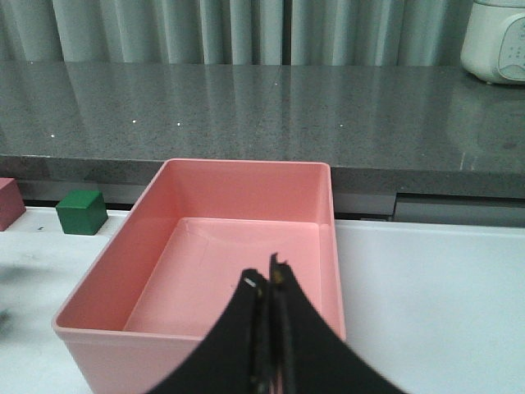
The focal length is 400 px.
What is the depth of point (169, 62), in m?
1.199
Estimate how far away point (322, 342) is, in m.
0.076
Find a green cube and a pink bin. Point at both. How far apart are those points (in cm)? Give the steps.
Green cube: pixel (83, 215), depth ≈ 59.2 cm
Pink bin: pixel (210, 219), depth ≈ 63.2 cm
Offset across the image ≈ 18.0 cm
Depth offset = 63.2 − 59.2 = 4.0 cm
Distance = √(offset across the image² + depth offset²) = √(18.0² + 4.0²) = 18.4 cm
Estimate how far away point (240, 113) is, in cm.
78.6
